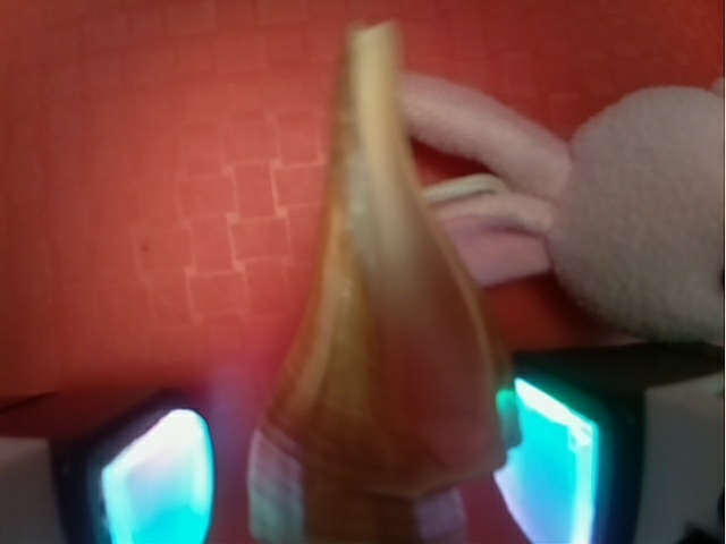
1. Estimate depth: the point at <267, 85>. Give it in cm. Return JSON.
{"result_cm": 8.3}
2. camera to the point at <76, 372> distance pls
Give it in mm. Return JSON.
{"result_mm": 80}
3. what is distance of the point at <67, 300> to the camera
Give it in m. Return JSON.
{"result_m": 0.080}
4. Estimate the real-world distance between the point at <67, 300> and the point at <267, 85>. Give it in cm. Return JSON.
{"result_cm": 6.6}
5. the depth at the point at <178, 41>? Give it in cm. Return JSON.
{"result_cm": 8.2}
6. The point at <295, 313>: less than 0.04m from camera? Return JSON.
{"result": false}
